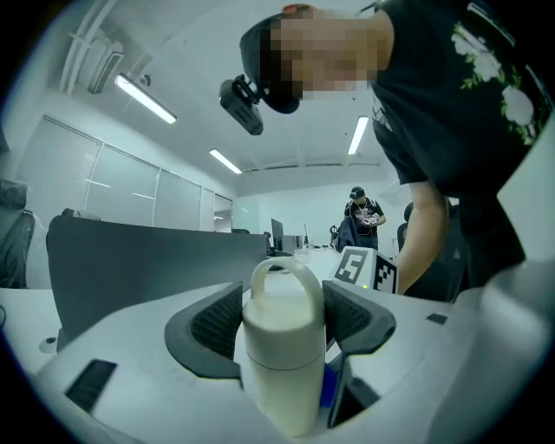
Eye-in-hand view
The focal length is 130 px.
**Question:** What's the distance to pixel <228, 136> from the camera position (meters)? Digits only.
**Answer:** 2.873

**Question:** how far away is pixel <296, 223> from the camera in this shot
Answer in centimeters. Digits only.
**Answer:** 399.8

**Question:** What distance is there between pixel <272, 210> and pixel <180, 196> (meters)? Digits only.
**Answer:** 2.629

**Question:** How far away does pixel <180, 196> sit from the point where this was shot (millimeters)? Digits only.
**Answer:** 2359

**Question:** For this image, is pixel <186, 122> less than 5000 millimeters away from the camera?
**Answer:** Yep.

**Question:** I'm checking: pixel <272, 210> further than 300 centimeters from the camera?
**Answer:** Yep.

